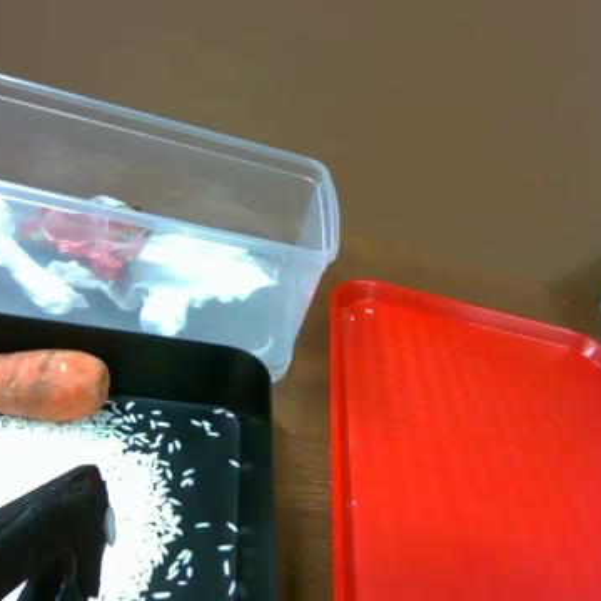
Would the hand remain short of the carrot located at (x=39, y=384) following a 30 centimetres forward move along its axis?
nope

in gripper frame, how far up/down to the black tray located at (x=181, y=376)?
The gripper should go 109 millimetres down.

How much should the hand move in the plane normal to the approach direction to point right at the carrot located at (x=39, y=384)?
Move the gripper 167 millimetres to the left and 82 millimetres down.

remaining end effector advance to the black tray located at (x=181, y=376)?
198 millimetres.

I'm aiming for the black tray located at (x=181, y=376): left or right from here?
From what I can see, left.

